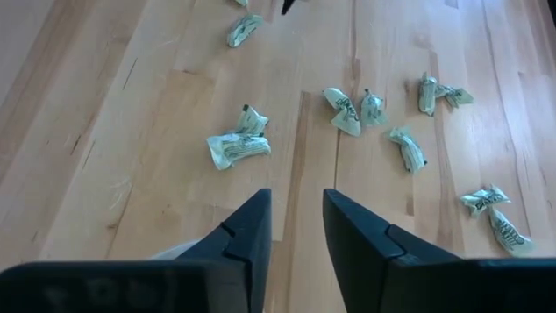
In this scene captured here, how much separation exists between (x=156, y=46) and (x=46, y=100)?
107 mm

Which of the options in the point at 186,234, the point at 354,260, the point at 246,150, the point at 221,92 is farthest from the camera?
the point at 221,92

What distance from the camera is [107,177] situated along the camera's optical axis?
0.23 m

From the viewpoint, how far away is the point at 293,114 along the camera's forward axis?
290mm

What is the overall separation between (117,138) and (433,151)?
319mm

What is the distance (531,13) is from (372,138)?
1.313 feet

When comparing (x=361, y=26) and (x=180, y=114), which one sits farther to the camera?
(x=361, y=26)

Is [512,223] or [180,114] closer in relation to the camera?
[180,114]

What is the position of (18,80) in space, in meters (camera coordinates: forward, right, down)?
(0.238, -0.220, -0.065)

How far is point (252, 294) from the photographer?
0.204 ft

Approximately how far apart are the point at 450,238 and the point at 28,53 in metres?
0.43

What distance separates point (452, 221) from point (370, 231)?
0.27 metres

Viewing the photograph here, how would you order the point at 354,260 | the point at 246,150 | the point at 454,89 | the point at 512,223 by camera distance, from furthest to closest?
1. the point at 454,89
2. the point at 512,223
3. the point at 246,150
4. the point at 354,260

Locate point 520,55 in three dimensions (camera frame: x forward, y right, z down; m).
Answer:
(0.412, 0.352, -0.146)

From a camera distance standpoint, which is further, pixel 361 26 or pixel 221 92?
pixel 361 26

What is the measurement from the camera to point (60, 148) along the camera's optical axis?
22.8 centimetres

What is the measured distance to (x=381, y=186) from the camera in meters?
0.29

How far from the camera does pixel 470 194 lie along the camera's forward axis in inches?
12.12

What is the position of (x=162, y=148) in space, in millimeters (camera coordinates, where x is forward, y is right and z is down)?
(248, -101, -7)

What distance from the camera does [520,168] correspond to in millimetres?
337

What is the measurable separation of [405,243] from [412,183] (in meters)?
0.25

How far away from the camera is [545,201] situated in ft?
1.08

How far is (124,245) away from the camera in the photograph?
217 mm
